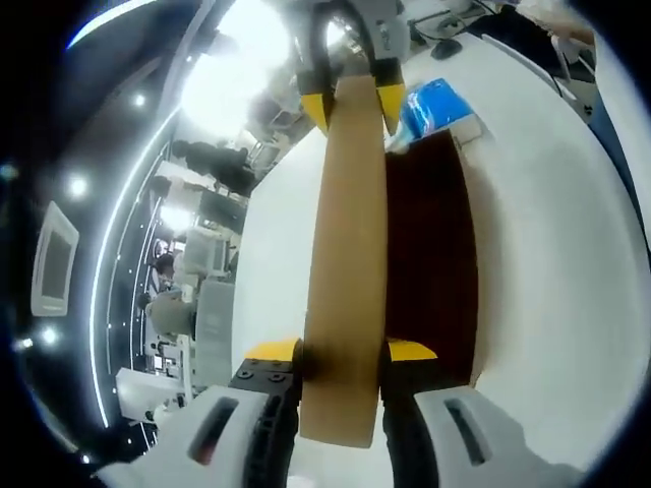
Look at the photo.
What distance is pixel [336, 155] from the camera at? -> It's 141 millimetres away.
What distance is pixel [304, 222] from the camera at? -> It's 571 millimetres away.
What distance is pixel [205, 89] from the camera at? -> It's 2194 millimetres away.
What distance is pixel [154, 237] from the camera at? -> It's 2600 millimetres away.
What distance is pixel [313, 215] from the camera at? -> It's 548 millimetres away.
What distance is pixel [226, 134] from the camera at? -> It's 2738 millimetres away.
